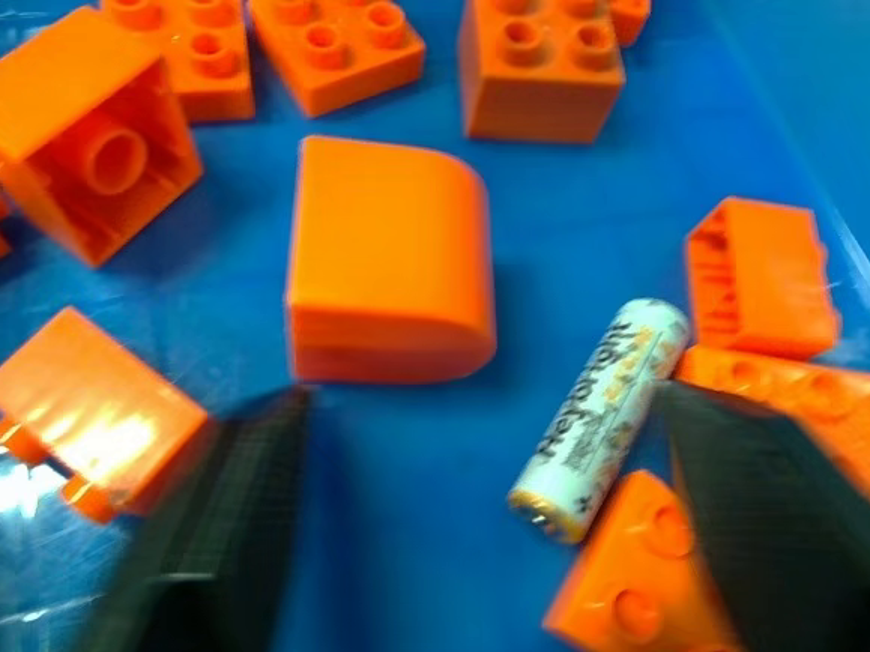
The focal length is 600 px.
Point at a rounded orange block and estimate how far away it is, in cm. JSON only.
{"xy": [388, 260], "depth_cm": 9.1}
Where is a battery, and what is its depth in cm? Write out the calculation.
Pixel: (598, 419)
Edges: (568, 394), (636, 433)
Size in the image = sqrt((636 - 568)**2 + (433 - 394)**2) = 78 px
True size ~ 1.4 cm
Depth = focal length * true size / size in the image = 600 * 1.4 / 78 = 10.8 cm
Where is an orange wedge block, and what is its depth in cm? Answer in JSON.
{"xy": [655, 622], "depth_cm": 9.1}
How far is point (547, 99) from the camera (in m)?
0.131
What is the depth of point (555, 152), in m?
0.141
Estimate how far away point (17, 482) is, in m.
0.098
